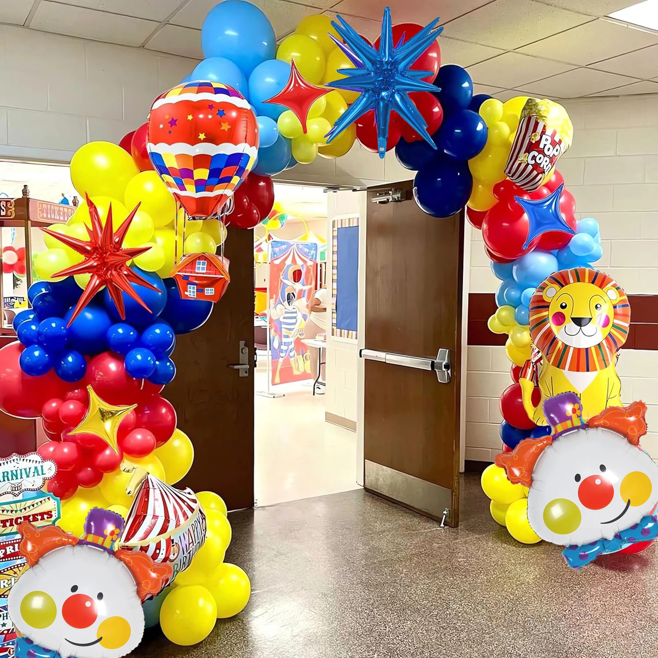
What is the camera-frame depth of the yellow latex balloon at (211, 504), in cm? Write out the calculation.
Edge pixels: (196, 493), (226, 515)
True size across the view ≈ 15.8 cm
Apparent size = √((226 - 196)² + (515 - 493)²) = 37 px
Focal length ≈ 670 px
Distance = focal length × true size / apparent size = 670 × 15.8 / 37 = 286.1 cm
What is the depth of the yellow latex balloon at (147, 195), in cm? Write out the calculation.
Edge pixels: (133, 177), (166, 225)
True size across the view ≈ 20.8 cm
Apparent size = √((166 - 133)² + (225 - 177)²) = 58 px
Distance = focal length × true size / apparent size = 670 × 20.8 / 58 = 240.3 cm
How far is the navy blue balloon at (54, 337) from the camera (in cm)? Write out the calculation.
Edge pixels: (52, 317), (52, 353)
True size across the view ≈ 12.1 cm
Apparent size = 353 - 317 = 36 px
Distance = focal length × true size / apparent size = 670 × 12.1 / 36 = 225.2 cm
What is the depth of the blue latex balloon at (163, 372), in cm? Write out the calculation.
Edge pixels: (169, 357), (155, 384)
True size across the view ≈ 10.7 cm
Apparent size = √((169 - 155)² + (384 - 357)²) = 30 px
Distance = focal length × true size / apparent size = 670 × 10.7 / 30 = 239.0 cm
